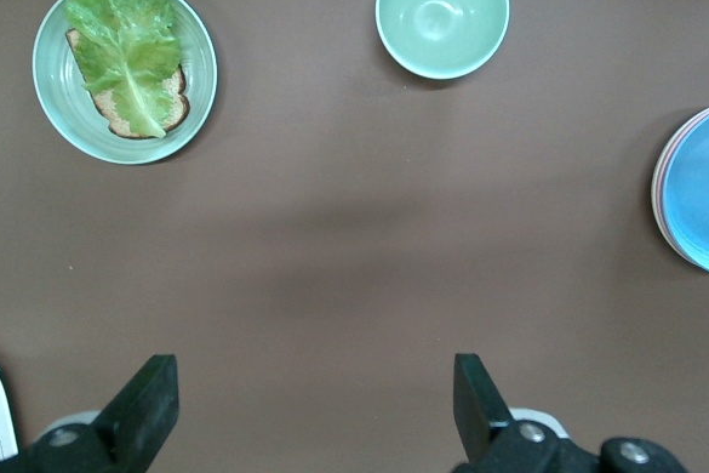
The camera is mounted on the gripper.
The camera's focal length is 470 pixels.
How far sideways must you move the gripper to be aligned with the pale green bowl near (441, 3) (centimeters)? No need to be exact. 11cm to the right
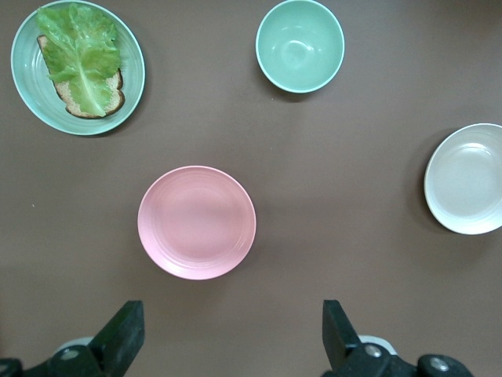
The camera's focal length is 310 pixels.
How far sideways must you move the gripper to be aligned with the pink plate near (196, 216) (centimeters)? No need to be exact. 9cm to the left
